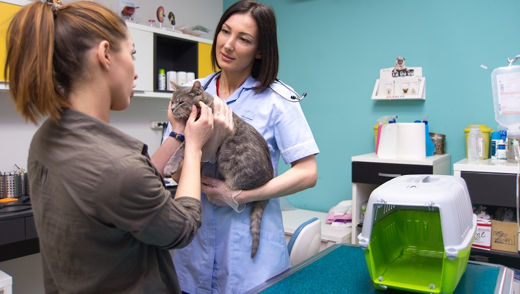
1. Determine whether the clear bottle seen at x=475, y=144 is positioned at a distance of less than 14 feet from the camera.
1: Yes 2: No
1
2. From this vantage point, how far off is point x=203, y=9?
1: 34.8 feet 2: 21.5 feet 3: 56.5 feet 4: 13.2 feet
4
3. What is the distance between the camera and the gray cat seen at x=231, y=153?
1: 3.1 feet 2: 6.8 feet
2
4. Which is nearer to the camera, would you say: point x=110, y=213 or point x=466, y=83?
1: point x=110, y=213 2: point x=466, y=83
1
